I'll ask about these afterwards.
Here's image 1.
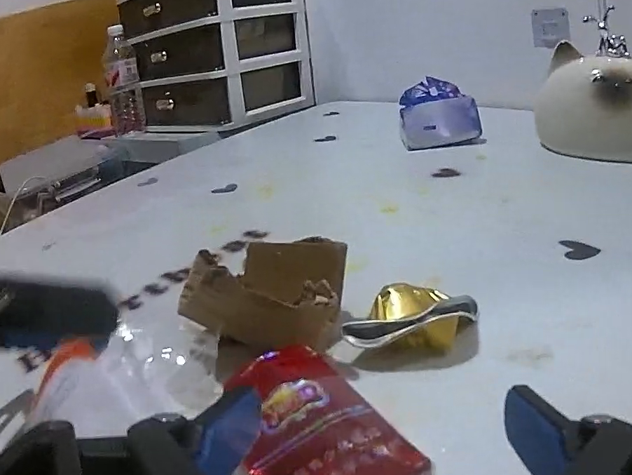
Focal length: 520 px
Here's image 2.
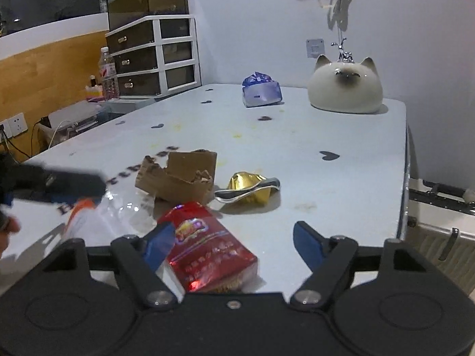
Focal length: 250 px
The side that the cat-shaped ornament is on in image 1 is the right.
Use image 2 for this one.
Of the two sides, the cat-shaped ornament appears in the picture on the right.
